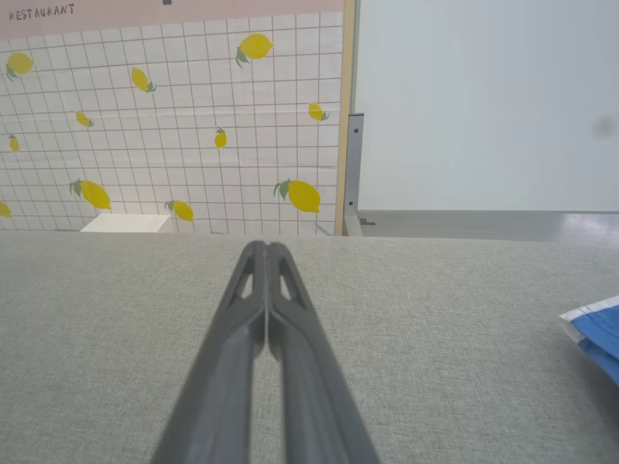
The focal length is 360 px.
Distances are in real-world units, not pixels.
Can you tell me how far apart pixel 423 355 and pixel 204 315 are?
16.9cm

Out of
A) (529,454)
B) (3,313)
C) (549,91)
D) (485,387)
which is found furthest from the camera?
(549,91)

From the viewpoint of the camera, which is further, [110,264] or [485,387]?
[110,264]

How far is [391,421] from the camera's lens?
22.6 centimetres

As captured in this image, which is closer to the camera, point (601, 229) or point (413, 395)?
point (413, 395)

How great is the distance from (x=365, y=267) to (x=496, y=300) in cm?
11.2

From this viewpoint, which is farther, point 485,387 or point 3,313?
point 3,313

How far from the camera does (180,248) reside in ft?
1.342

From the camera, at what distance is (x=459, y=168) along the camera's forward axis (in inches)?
41.86

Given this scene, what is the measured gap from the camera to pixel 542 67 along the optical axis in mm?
930

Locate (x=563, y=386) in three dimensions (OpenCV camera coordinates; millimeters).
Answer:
(163, 100, 259)

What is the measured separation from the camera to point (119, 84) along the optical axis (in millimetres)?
798

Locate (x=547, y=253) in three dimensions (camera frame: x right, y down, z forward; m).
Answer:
(0.249, 0.023, 0.422)

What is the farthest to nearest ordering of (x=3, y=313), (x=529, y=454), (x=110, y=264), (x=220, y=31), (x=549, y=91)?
1. (x=549, y=91)
2. (x=220, y=31)
3. (x=110, y=264)
4. (x=3, y=313)
5. (x=529, y=454)

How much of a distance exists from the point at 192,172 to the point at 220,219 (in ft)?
0.487

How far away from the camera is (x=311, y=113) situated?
82.7 cm

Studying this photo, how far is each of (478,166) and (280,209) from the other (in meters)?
0.555

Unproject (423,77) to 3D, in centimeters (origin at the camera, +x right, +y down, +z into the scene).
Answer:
(28.3, -38.8, 94.4)

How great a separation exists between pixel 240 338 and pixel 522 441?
0.722 feet

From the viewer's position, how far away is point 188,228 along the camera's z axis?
3.217ft

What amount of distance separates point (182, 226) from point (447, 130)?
75.9cm

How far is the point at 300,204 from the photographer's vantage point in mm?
937

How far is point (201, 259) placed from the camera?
0.382 metres
